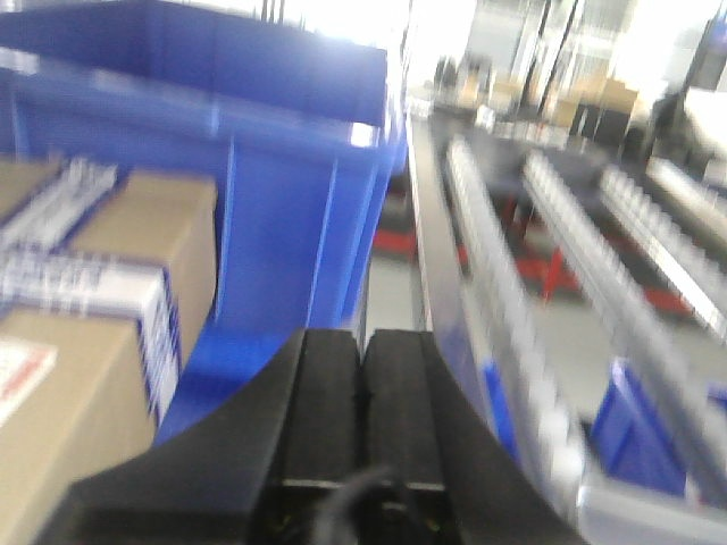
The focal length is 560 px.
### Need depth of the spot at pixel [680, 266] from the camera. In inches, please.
32.1 in

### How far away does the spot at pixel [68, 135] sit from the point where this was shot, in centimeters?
35.9 cm

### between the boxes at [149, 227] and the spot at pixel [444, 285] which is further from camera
the spot at pixel [444, 285]

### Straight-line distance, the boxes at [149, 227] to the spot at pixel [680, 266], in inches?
30.2 in

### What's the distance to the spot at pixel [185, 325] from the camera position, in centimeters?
34.8 cm

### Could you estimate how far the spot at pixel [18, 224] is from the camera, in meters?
0.308 m

